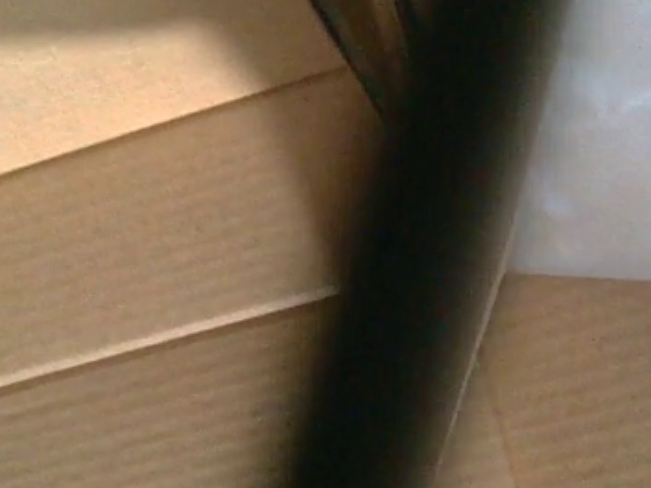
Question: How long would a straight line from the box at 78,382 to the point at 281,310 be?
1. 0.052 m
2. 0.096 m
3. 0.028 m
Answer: 1

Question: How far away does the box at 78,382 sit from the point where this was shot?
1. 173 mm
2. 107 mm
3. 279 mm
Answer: 1

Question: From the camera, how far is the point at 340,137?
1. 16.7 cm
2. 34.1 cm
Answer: 1

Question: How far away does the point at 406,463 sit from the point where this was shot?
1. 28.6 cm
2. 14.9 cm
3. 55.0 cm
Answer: 2

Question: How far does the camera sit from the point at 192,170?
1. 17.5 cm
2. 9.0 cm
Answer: 1

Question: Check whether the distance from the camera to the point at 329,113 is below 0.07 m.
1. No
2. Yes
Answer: 1

